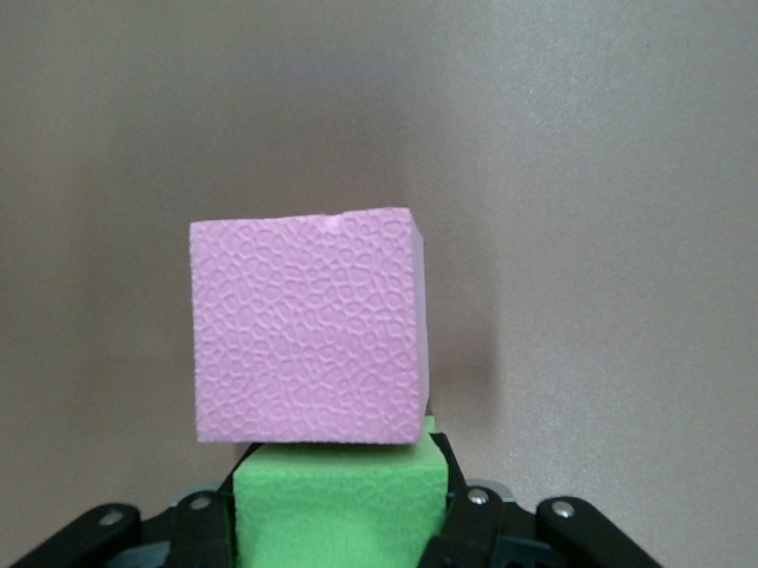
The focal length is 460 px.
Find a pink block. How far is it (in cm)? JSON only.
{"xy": [309, 304], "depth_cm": 11.8}
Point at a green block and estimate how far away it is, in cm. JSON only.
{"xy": [320, 505], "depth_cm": 11.8}
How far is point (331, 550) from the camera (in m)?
0.119
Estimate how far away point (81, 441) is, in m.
0.191
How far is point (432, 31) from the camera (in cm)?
18.1
